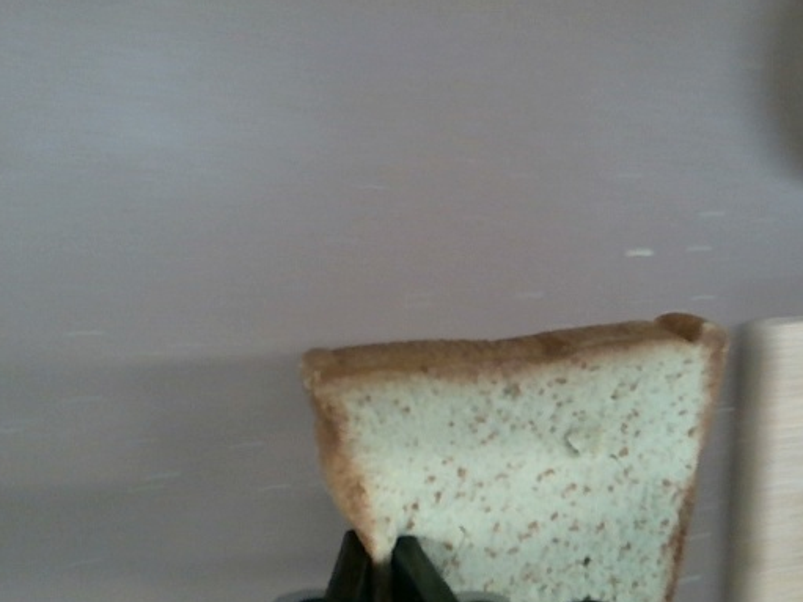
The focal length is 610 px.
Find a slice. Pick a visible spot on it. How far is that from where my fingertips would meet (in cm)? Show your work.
Where the fingertips would meet: pixel (391, 570), depth ≈ 16.4 cm
Slice: pixel (533, 456), depth ≈ 15.5 cm
Ahead = object depth − fingertip depth = 15.5 − 16.4 = -0.9 cm
Right of the fingertips ≈ 3.7 cm
Down from the fingertips ≈ -3.2 cm
Total distance = √(ahead² + right² + down²) = √((-0.9)² + 3.7² + (-3.2)²) = 5.0 cm
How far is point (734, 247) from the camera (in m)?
0.292
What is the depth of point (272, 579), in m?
0.292
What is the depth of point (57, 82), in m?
0.245
